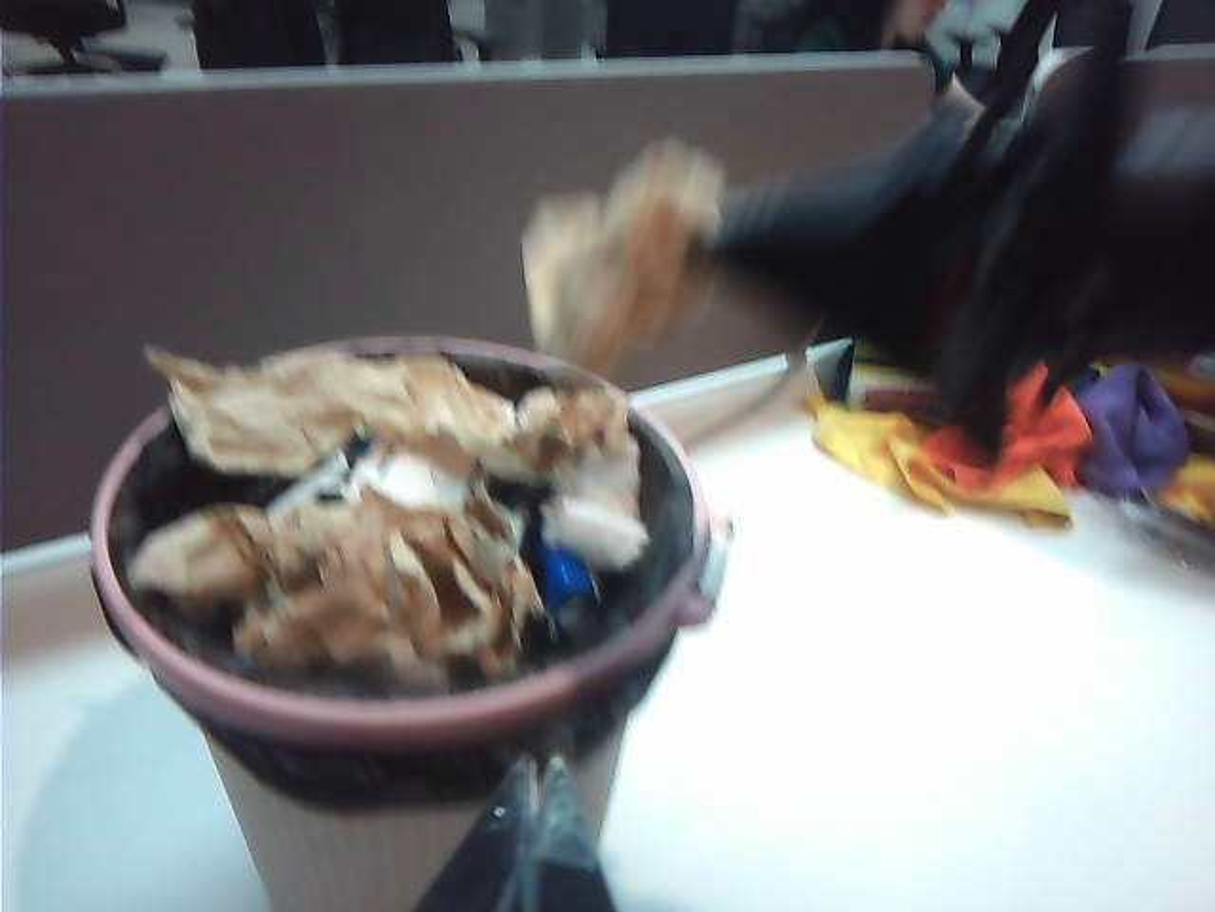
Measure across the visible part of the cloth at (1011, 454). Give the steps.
Real span ≈ 15.1 cm
Endpoints: (963, 487), (1080, 408)
Span in pixels = sqrt((1080 - 963)^2 + (487 - 408)^2) = 141 px
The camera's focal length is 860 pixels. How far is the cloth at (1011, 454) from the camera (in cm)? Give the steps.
Distance from the camera = focal length * real span / span in pixels = 860 * 15.1 / 141 = 92.1 cm
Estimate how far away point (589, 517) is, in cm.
38.6
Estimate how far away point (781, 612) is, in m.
0.708
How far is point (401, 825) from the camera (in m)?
0.333
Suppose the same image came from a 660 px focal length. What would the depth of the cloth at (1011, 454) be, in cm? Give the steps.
Distance from the camera = focal length * real span / span in pixels = 660 * 15.1 / 141 = 70.7 cm
